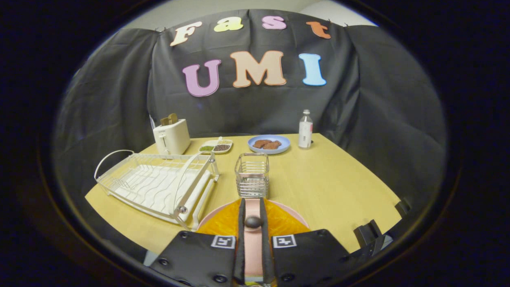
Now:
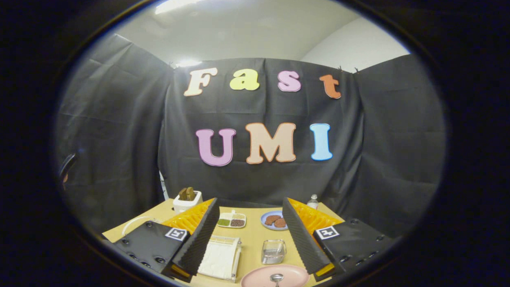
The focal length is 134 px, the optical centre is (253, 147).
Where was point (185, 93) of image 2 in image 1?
[171, 44]
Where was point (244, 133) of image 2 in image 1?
[230, 61]
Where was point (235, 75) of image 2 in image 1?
[219, 22]
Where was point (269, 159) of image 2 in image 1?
[257, 82]
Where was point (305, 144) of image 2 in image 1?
[295, 70]
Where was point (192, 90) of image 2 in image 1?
[178, 40]
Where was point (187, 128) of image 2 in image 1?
[173, 69]
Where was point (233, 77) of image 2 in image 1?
[217, 24]
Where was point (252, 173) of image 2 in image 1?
[240, 98]
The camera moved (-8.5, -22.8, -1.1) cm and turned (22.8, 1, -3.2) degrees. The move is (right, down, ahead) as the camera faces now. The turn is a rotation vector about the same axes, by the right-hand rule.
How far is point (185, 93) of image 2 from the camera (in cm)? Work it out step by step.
Same point in image 1: (171, 44)
Lens distortion: too large to triangulate
Depth by eye: about 96.7 cm
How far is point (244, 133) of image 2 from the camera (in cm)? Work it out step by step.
Same point in image 1: (230, 61)
Lens distortion: too large to triangulate
Depth by eye: about 94.2 cm
